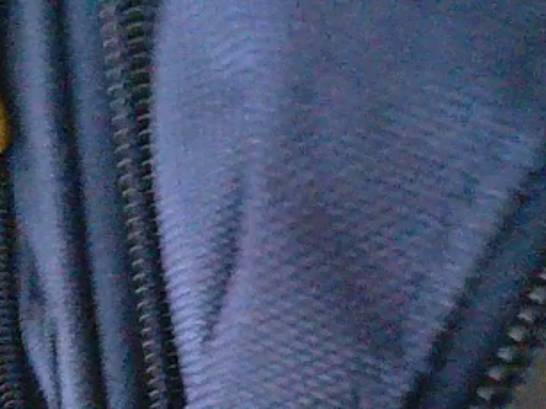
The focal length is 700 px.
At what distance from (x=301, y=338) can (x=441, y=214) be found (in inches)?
0.68

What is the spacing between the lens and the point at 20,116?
11.9 centimetres

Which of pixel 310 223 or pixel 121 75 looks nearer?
pixel 310 223

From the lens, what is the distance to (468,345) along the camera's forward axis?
0.060 metres

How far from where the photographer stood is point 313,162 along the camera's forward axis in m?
0.070

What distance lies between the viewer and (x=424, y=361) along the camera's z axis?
60 mm

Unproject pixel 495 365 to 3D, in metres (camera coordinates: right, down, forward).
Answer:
(0.019, 0.014, 0.059)

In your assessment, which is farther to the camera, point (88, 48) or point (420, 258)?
point (88, 48)

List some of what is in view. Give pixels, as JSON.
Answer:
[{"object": "zipper teeth", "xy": [541, 324]}]

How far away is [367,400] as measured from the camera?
0.061 meters

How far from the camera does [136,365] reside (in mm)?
109

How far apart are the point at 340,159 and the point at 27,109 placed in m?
0.069

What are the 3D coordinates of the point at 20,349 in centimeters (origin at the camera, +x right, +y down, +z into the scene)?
(-4.8, 2.8, 13.0)

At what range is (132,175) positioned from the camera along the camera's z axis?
0.356 ft

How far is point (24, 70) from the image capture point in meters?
0.118

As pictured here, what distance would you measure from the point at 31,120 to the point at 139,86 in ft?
0.074

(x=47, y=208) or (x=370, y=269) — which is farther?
(x=47, y=208)
